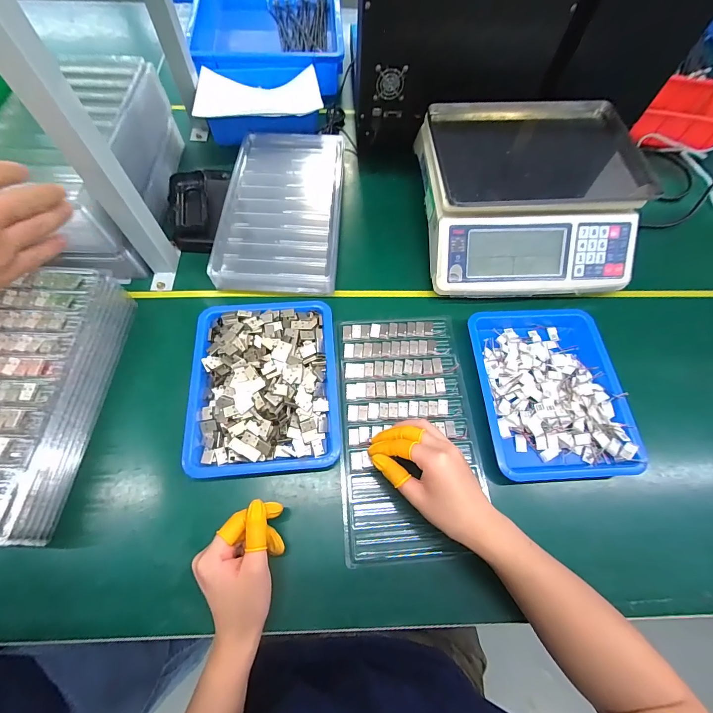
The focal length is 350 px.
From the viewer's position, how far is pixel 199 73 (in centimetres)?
60.8

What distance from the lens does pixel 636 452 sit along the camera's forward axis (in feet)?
1.298

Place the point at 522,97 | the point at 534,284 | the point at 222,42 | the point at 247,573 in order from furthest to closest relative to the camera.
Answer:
the point at 222,42, the point at 522,97, the point at 534,284, the point at 247,573

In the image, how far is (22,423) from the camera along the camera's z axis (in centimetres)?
35.2

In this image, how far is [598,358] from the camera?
0.449 meters

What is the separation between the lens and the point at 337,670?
0.340 meters

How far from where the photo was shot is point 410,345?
467 millimetres

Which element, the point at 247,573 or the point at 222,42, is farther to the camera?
the point at 222,42

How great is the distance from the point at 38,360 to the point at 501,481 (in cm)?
53.7

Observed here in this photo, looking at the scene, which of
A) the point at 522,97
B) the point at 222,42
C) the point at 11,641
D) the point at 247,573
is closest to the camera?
the point at 247,573

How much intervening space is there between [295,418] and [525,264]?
36.9 centimetres

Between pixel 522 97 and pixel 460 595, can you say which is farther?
pixel 522 97

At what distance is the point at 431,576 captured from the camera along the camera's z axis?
1.162 feet

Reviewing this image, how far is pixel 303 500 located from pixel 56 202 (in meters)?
0.390

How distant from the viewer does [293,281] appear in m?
0.485

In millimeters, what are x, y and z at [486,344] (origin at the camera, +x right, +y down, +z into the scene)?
(176, -16, 467)

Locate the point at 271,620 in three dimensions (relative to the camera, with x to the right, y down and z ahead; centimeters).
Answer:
(-8.3, 25.8, 33.8)

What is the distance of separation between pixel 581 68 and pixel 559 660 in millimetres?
744

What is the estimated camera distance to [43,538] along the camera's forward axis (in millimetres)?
352

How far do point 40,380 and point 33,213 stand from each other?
0.172m

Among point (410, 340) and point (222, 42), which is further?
point (222, 42)

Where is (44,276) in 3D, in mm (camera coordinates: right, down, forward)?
(-376, -96, 418)

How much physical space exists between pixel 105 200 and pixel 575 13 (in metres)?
0.643
